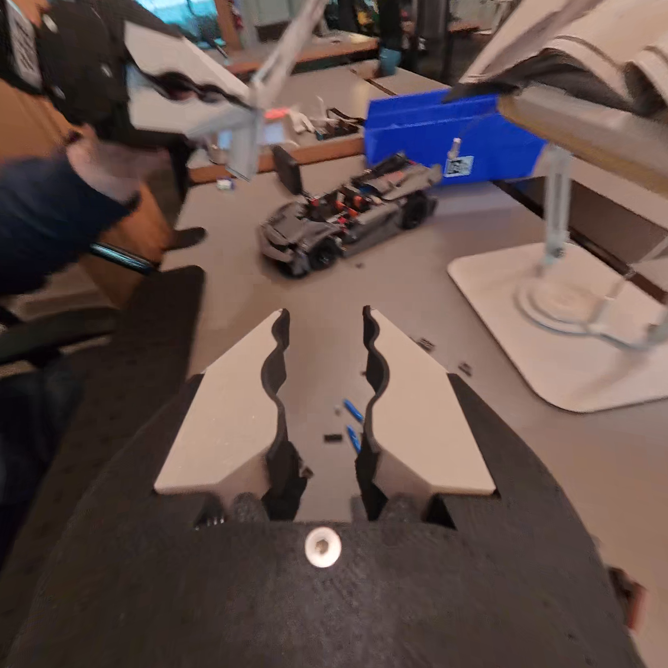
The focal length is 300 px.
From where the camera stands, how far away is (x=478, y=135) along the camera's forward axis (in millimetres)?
491

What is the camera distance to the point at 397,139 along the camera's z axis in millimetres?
493

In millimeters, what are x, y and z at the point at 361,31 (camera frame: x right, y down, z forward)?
(339, -3962, 4043)

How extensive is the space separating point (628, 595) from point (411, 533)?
224mm

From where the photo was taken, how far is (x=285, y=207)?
450 millimetres

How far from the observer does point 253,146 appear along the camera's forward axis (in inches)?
10.28

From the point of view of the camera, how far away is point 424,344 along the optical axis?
1.010 ft

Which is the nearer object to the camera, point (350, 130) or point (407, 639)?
point (407, 639)

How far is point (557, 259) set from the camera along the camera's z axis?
1.189ft

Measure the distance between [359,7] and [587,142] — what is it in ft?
18.807

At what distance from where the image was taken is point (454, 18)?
12.126ft

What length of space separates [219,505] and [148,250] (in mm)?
803

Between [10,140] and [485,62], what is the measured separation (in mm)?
745

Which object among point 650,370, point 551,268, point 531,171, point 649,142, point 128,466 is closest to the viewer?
point 128,466

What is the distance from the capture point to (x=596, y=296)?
0.319 meters

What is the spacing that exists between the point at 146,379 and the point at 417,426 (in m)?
0.304

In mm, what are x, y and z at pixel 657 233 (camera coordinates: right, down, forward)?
(411, -126, 397)

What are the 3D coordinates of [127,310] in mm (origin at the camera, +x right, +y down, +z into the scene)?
(-262, -29, 372)

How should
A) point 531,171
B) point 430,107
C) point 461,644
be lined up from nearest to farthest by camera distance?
1. point 461,644
2. point 531,171
3. point 430,107

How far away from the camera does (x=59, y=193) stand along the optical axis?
0.320 m

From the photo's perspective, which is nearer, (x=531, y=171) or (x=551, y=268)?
(x=551, y=268)

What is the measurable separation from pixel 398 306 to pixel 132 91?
30.5 cm

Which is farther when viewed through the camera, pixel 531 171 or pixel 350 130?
pixel 350 130
